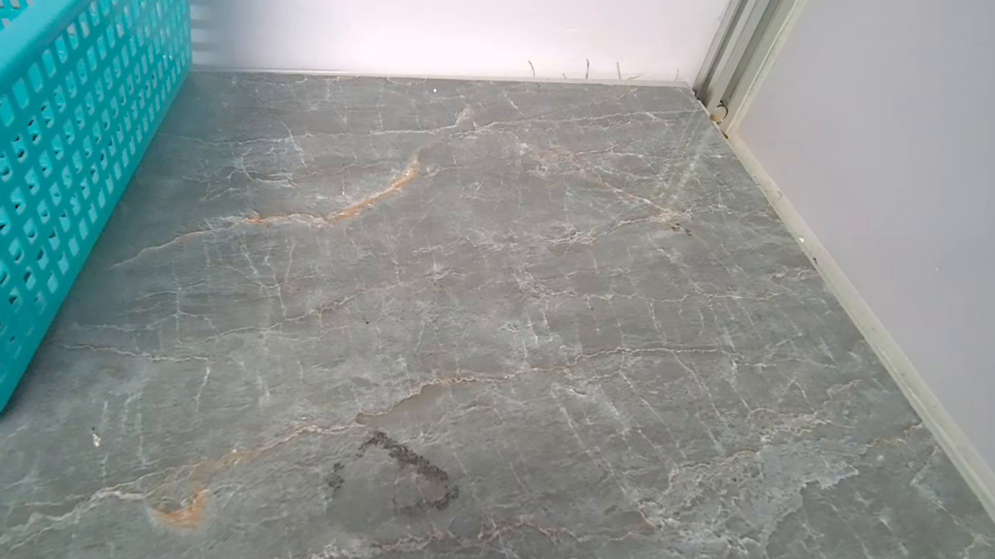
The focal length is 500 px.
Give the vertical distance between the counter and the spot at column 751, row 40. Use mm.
26
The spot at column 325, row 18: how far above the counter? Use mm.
19
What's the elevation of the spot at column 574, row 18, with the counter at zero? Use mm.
24
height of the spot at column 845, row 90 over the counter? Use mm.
37
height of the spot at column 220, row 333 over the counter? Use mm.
0
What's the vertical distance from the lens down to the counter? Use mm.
181
